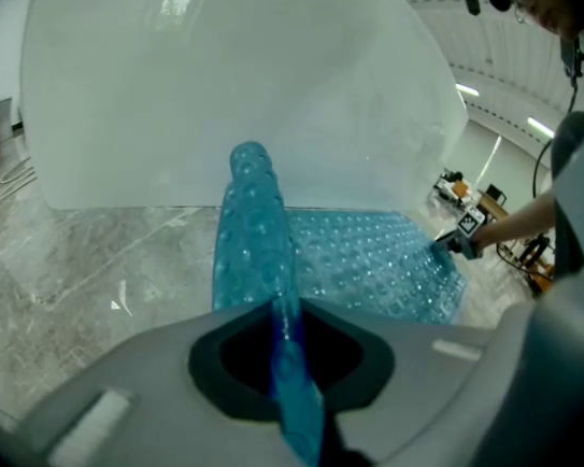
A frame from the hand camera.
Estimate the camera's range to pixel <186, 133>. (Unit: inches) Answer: 8.2 in
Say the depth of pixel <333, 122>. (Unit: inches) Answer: 11.1 in
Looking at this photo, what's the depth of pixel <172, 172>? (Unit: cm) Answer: 24.0 cm
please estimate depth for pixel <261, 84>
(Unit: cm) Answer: 19.9 cm
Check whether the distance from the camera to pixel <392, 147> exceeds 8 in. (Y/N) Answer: Y
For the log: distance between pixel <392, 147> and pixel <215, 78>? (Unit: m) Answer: 0.464 m
